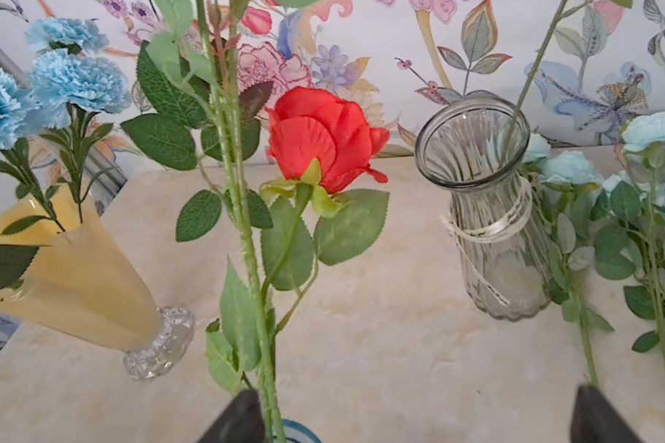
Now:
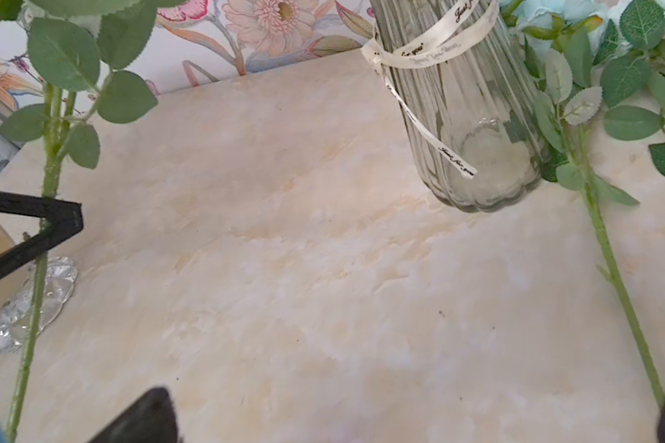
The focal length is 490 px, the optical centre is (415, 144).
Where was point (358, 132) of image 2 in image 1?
[413, 235]
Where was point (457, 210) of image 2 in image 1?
[489, 316]
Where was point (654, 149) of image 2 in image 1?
[626, 290]
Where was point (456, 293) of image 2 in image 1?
[488, 378]
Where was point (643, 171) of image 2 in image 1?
[618, 305]
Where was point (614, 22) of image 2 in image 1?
[606, 195]
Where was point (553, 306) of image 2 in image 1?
[553, 396]
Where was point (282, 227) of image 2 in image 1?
[358, 307]
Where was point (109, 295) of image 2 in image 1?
hidden
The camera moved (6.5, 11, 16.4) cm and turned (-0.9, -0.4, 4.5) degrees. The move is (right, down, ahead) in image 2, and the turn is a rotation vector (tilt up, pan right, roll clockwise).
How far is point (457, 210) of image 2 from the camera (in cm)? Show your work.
Same point in image 1: (489, 316)
Lens distortion: small, but non-square pixels can throw off triangulation
Depth ≈ 36.9 cm
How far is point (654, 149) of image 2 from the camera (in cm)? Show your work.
Same point in image 1: (626, 290)
Lens distortion: small, but non-square pixels can throw off triangulation
Depth ≈ 33.5 cm
